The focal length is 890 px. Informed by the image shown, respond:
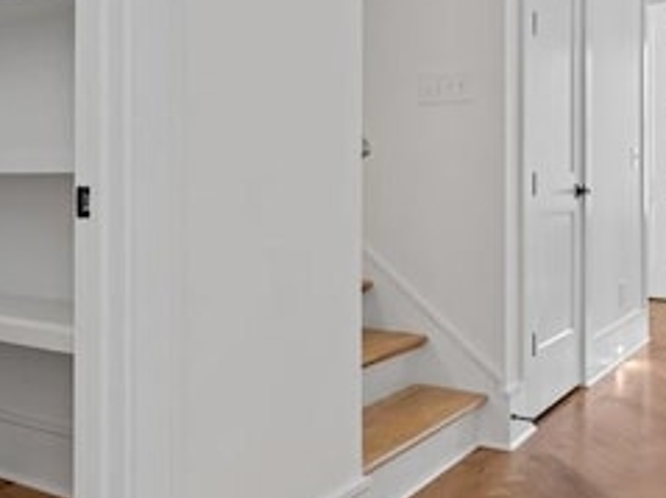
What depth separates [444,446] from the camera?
9.69 feet

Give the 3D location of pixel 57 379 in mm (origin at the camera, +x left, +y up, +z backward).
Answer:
(817, -381, -2650)

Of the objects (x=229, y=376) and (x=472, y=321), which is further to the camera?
(x=472, y=321)

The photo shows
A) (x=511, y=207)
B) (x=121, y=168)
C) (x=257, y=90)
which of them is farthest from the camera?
(x=511, y=207)

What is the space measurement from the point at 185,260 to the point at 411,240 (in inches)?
70.4

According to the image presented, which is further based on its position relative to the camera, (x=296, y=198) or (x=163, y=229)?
(x=296, y=198)

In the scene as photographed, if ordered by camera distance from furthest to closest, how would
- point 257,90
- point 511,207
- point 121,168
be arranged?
1. point 511,207
2. point 257,90
3. point 121,168

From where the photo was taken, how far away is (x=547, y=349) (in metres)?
3.58

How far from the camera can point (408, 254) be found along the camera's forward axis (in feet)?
10.9

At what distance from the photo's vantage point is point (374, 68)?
336cm

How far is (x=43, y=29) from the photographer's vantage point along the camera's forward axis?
259 centimetres

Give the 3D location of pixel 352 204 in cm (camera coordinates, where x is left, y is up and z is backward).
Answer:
(-5, 11, -215)

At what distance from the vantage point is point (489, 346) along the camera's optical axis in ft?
10.4

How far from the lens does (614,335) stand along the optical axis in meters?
4.53

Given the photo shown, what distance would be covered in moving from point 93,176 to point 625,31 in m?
3.85

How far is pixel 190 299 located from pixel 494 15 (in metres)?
1.87

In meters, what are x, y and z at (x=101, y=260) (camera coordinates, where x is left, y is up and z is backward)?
(0.40, -0.02, -1.52)

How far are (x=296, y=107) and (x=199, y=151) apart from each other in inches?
13.6

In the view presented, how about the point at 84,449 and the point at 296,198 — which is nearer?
the point at 84,449

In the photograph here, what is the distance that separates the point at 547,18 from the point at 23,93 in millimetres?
2005

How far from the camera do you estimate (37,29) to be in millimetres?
2600

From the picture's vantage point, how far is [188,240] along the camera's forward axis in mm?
1632

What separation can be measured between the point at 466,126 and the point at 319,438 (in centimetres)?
149
